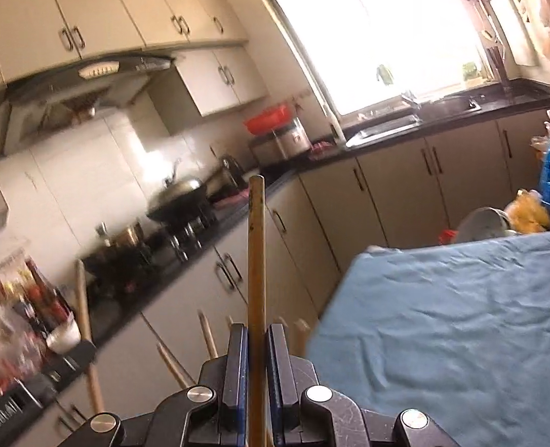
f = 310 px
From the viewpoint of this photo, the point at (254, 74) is 6.7 ft away.
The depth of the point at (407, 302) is 1.5 ft.
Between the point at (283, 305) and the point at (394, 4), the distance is 6.3 ft.
